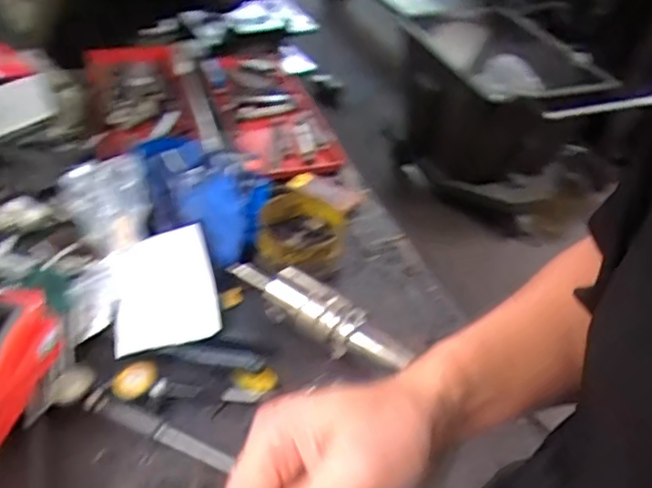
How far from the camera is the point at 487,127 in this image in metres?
1.879

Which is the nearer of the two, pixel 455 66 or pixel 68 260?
pixel 68 260

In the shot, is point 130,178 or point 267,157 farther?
point 267,157

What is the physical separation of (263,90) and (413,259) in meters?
0.434

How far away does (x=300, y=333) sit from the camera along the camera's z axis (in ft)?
2.229

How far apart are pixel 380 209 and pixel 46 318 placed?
46.6cm

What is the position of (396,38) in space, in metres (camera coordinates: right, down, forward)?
(0.324, -0.942, 2.810)

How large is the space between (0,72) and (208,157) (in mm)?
307

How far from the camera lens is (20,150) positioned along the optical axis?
87.9cm

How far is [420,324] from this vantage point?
0.731 m

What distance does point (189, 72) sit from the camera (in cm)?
110.4

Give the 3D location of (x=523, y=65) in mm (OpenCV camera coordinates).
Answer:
(563, -511, 1748)

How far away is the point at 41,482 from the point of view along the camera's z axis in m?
0.536

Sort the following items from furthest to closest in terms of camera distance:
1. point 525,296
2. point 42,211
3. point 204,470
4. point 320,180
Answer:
point 320,180, point 42,211, point 204,470, point 525,296

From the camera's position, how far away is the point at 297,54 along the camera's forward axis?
2134 mm

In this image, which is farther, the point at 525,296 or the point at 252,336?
the point at 252,336

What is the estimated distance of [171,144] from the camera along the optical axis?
0.809m

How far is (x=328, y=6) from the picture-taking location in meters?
2.568

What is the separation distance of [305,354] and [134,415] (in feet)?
0.607

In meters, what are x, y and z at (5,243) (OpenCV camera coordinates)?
(-0.396, -0.001, 0.756)

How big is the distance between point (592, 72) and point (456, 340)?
5.505ft

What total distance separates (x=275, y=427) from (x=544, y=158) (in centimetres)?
176.8

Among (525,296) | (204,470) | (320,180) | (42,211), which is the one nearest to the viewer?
(525,296)
